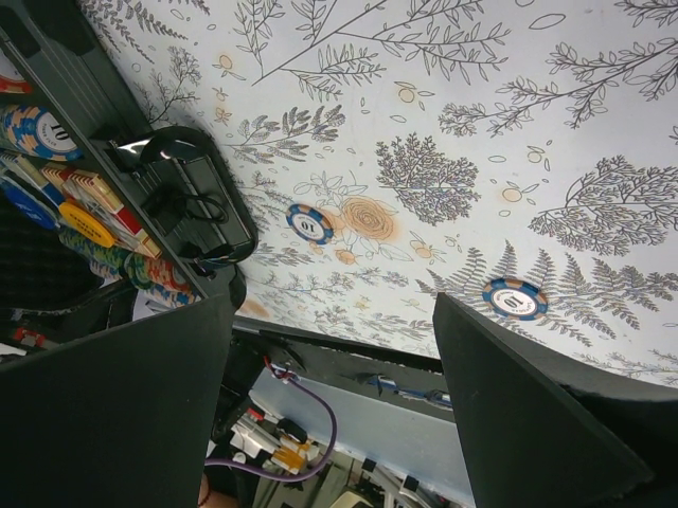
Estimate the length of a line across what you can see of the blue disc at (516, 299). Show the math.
True size ~ 3.9 cm
Edge pixels: (483, 291), (546, 307)
Apparent size = sqrt((546 - 483)**2 + (307 - 291)**2) = 65 px
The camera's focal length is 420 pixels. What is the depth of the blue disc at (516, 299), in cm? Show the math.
Distance from the camera = focal length * true size / apparent size = 420 * 3.9 / 65 = 25.2 cm
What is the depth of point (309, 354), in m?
0.551
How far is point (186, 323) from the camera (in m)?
0.101
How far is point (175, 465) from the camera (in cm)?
9.6
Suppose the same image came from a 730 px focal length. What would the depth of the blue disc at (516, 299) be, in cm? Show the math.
Distance from the camera = focal length * true size / apparent size = 730 * 3.9 / 65 = 43.8 cm
